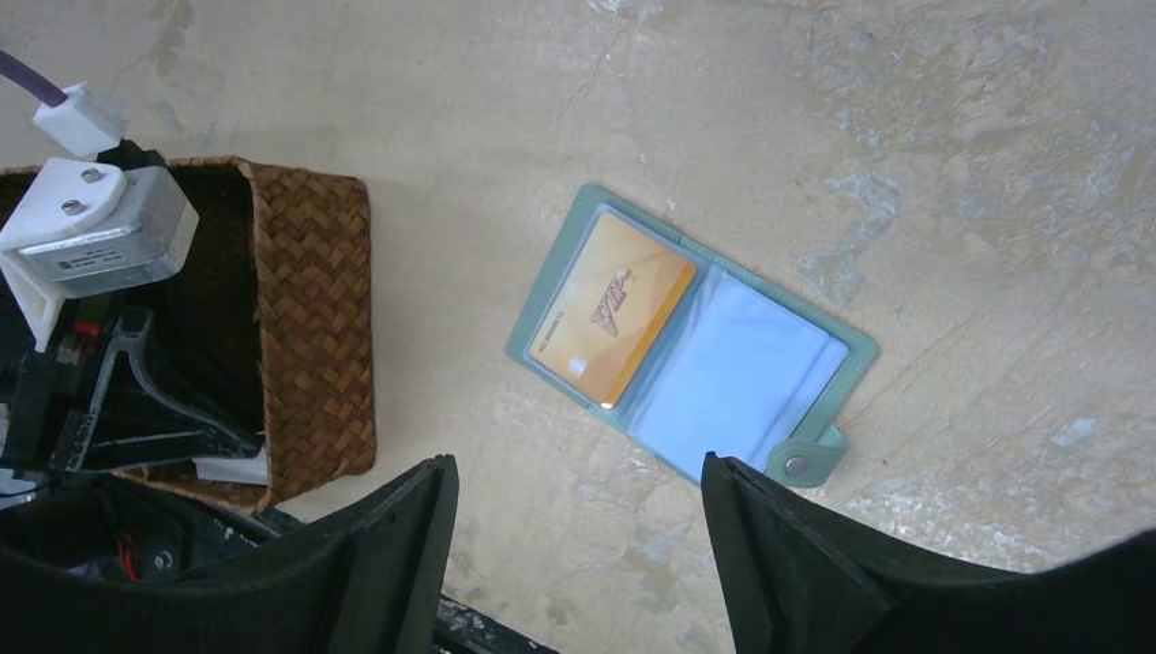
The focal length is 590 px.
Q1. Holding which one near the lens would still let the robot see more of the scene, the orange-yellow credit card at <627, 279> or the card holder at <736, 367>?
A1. The orange-yellow credit card.

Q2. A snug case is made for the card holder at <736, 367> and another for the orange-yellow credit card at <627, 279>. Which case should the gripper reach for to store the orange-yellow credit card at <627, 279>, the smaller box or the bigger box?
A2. The smaller box.

